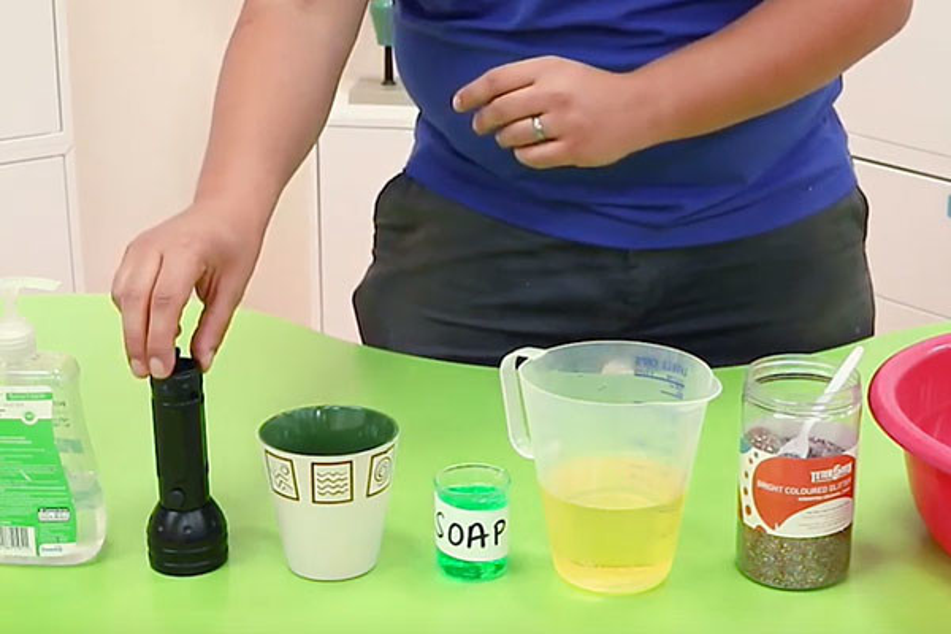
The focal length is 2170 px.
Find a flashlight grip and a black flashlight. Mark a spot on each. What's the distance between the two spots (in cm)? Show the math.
Flashlight grip: pixel (181, 438), depth ≈ 133.3 cm
Black flashlight: pixel (183, 479), depth ≈ 134.1 cm
Difference in the image plane ≈ 2.6 cm
Depth difference = 134.1 − 133.3 = 0.8 cm
Total distance = √(difference in the image plane² + depth difference²) = √(2.6² + 0.8²) = 2.7 cm
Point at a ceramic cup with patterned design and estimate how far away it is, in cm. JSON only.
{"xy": [330, 487], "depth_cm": 129.9}
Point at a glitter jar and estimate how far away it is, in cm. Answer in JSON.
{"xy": [791, 482], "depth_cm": 127.3}
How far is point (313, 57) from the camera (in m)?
1.643
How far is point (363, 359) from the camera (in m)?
1.657
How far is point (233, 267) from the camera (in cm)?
147.1
